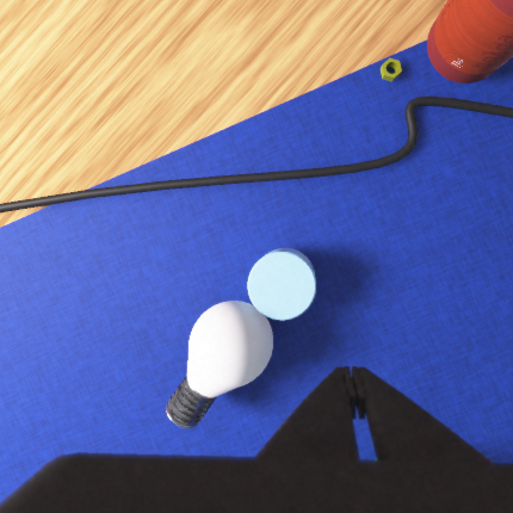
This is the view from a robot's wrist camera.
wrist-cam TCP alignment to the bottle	85 millimeters right, 160 millimeters up.
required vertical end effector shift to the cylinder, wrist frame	12 millimeters up.
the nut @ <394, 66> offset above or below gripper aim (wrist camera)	167 millimeters up.
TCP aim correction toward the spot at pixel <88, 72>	183 millimeters left, 166 millimeters up.
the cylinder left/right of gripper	Left.
